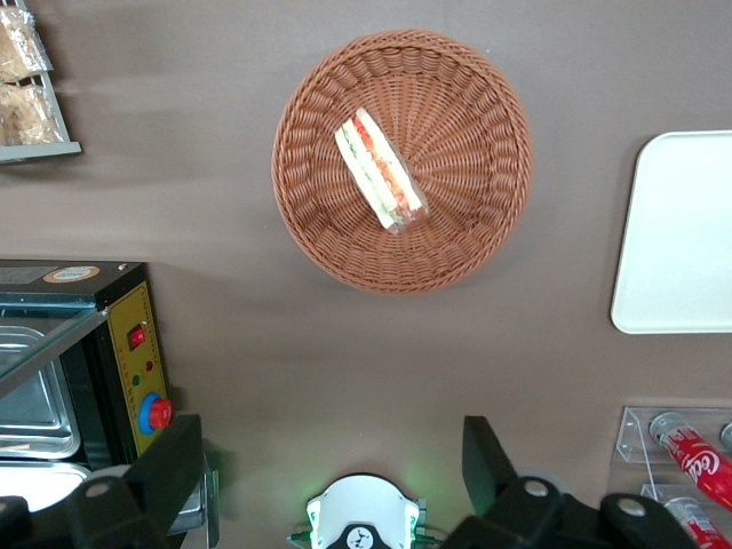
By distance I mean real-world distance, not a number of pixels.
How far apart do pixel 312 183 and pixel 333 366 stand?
0.27 metres

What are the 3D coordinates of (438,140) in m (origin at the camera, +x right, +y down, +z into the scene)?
(0.082, -0.166, 0.524)

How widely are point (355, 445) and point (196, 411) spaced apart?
0.26 meters

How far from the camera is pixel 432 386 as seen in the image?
26.11 inches

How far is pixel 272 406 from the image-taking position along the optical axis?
2.259 ft

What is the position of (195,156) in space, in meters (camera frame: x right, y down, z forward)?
(-0.220, -0.157, 0.559)

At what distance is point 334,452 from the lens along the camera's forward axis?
71.5 cm

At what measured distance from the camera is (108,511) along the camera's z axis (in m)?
0.10

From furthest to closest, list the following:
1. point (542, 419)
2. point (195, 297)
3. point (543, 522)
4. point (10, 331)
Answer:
point (542, 419) > point (195, 297) > point (10, 331) > point (543, 522)

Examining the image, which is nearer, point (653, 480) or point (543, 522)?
point (543, 522)

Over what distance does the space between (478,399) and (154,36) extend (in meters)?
0.64

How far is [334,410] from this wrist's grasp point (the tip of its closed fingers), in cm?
54.4

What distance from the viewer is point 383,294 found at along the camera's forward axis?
556 mm

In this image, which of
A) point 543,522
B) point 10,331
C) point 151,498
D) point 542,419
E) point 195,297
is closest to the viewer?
point 543,522

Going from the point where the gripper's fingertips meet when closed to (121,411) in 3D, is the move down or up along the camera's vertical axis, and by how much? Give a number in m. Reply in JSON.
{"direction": "down", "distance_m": 0.113}

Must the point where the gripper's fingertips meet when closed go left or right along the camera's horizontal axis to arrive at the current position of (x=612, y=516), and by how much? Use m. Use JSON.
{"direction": "right", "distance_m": 0.064}

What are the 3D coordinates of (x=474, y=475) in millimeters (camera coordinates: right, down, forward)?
(31, 58, 131)

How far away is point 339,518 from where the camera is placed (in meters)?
0.66

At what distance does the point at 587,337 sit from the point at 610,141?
26.7 centimetres

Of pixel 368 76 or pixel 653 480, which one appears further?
pixel 653 480

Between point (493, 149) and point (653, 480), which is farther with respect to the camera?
point (653, 480)

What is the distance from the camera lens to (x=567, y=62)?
50.5cm

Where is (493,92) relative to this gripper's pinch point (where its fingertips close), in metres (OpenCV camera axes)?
(0.144, -0.253, 0.306)

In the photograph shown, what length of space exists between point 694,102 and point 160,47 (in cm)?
62.7

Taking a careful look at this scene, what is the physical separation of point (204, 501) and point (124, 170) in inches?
18.82

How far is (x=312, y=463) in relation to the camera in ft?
2.38

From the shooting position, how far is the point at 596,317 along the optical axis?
0.61 meters
